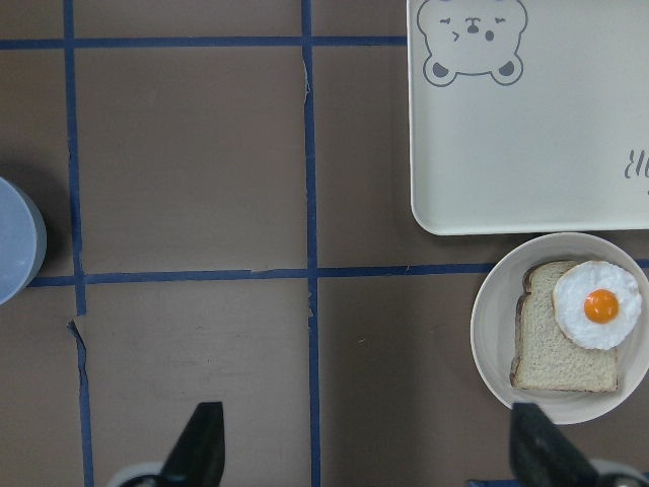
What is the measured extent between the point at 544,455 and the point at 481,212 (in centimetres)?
39.9

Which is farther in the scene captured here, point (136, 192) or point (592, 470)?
point (136, 192)

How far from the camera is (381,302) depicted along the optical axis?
498 millimetres

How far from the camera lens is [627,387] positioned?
0.489 m

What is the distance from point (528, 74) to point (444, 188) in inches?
5.82

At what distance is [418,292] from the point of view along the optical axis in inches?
19.65

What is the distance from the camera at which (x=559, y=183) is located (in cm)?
49.9

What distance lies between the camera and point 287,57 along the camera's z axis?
0.483 meters

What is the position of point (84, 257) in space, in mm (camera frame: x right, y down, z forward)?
(-250, 12, 484)

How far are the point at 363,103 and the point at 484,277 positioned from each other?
0.223 metres

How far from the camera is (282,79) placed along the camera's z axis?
48.4cm

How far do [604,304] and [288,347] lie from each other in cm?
32.7

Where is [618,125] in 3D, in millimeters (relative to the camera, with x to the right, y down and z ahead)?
(309, -128, 499)

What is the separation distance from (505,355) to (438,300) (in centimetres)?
9.2

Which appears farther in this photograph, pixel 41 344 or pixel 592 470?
pixel 41 344

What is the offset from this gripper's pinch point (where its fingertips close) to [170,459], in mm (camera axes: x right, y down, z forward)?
(-50, -6, -47)

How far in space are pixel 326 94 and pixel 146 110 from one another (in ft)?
0.604

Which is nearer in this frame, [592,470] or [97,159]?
[592,470]

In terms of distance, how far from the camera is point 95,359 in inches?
19.27

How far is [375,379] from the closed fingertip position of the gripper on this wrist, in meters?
0.355

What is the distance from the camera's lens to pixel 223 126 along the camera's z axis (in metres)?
0.484

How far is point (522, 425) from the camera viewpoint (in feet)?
0.446

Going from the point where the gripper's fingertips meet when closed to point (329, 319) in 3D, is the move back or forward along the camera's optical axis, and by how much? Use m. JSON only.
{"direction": "forward", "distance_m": 0.337}

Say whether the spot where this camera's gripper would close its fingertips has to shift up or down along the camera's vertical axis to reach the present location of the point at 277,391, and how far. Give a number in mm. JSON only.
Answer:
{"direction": "down", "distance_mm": 97}

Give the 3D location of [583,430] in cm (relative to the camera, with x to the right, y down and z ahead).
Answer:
(28.1, 20.3, 51.4)
